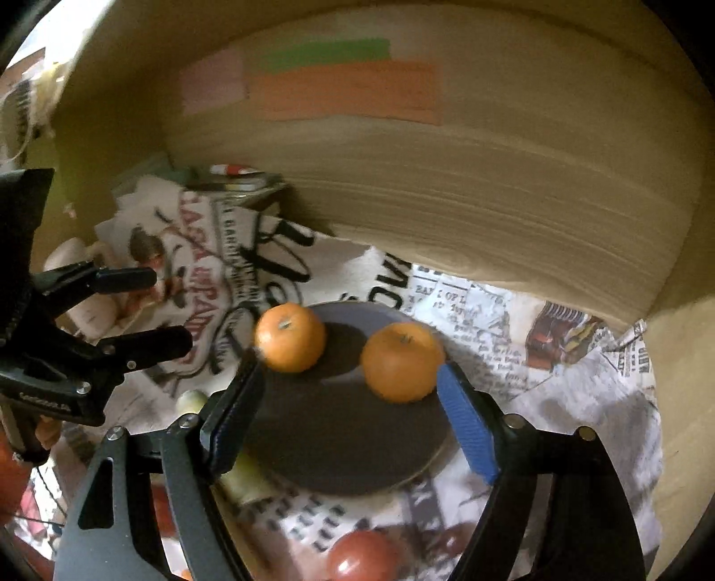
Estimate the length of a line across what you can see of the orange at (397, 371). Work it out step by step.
Physical size ≈ 6.7 cm
Opposite edges: (387, 400), (415, 322)
Apparent size = √((415 − 387)² + (400 − 322)²) = 83 px
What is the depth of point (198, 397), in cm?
19.9
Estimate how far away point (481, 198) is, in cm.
24.3
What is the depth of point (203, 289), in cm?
31.3
